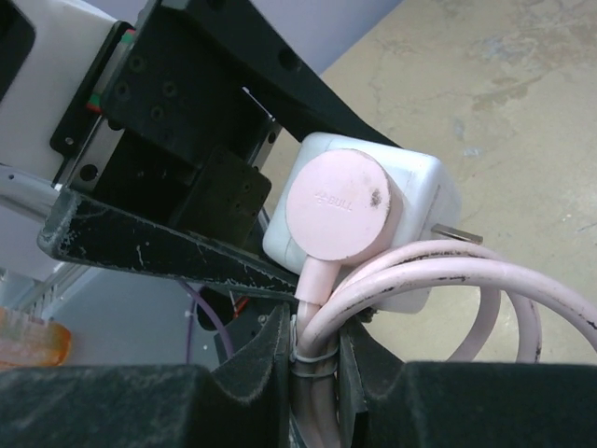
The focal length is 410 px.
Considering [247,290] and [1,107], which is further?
[247,290]

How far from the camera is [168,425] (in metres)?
0.03

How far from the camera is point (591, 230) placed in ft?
1.05

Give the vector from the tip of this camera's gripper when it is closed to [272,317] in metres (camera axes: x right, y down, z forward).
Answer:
(-0.014, 0.001, -0.022)

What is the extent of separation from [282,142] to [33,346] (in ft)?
1.71

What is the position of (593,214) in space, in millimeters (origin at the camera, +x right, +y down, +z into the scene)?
(249, -8, 325)

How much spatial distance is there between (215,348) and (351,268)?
42.6 cm

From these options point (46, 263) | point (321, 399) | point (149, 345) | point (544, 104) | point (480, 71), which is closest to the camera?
point (321, 399)

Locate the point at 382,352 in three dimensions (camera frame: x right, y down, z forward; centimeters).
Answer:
(2.0, 3.0, 9.3)

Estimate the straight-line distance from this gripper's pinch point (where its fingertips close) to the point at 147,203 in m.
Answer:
0.08

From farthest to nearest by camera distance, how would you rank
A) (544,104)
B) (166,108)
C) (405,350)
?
(544,104)
(405,350)
(166,108)

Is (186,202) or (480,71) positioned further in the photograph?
(480,71)

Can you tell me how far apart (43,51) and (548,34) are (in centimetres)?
49.7

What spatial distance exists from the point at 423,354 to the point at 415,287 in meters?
0.29

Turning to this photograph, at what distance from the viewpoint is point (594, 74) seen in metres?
0.38

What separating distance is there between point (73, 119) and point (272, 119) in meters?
0.09

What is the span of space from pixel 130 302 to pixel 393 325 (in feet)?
1.54

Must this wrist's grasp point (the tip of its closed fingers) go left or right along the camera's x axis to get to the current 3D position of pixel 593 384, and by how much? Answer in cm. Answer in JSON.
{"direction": "right", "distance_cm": 1.8}

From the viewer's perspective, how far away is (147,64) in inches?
5.50

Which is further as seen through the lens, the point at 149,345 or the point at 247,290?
the point at 149,345

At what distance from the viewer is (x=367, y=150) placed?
0.14 metres

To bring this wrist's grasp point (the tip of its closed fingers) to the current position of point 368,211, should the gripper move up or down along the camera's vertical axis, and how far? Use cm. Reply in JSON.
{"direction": "up", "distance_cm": 3.2}

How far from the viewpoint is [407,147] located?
483 mm

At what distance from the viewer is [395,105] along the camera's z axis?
1.731ft

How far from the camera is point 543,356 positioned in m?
0.30

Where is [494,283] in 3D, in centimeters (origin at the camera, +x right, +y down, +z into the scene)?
(5.0, 1.5, 10.0)

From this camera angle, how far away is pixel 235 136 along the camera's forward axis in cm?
18.6
